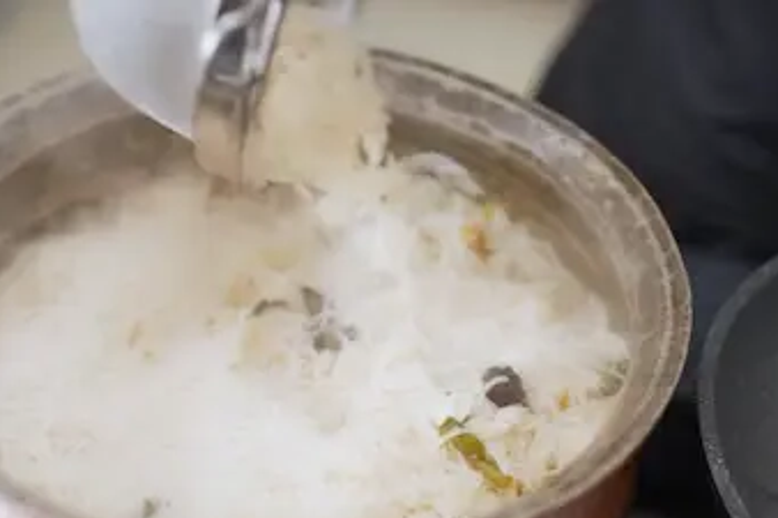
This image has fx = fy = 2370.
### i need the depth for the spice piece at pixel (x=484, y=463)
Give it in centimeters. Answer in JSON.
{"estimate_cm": 77.9}

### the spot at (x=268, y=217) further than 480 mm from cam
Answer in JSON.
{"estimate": true}

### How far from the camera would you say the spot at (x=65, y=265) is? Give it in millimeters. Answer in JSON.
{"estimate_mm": 857}

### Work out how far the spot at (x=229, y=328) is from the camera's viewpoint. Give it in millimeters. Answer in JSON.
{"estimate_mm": 835}

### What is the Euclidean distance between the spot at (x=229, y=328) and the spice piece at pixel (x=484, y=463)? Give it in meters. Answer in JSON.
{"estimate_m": 0.111}

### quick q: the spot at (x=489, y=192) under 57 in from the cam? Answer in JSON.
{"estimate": true}

